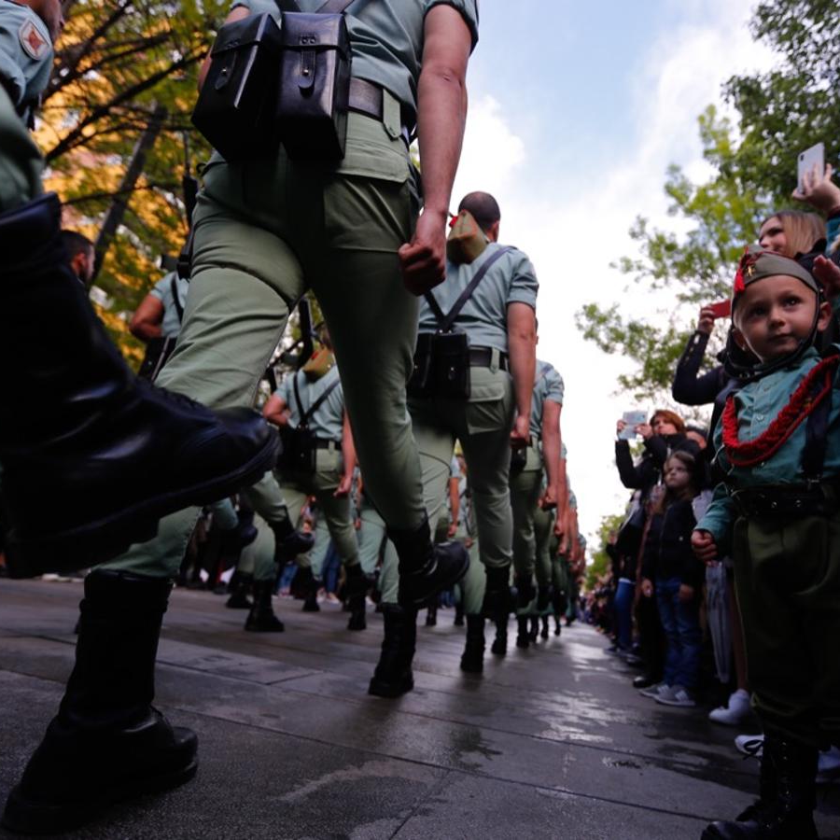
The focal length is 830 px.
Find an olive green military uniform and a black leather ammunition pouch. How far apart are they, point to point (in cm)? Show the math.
Olive green military uniform: pixel (481, 401), depth ≈ 247.9 cm
Black leather ammunition pouch: pixel (315, 85), depth ≈ 121.7 cm
Gap across the image ≈ 50.1 cm
Depth gap = 247.9 − 121.7 = 126.2 cm
Total distance = √(gap across the image² + depth gap²) = √(50.1² + 126.2²) = 135.8 cm
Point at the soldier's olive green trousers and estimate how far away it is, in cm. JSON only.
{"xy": [261, 291], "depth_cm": 127.2}
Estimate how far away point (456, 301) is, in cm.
259.1
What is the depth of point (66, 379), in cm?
83.9
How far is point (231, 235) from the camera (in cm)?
129.5
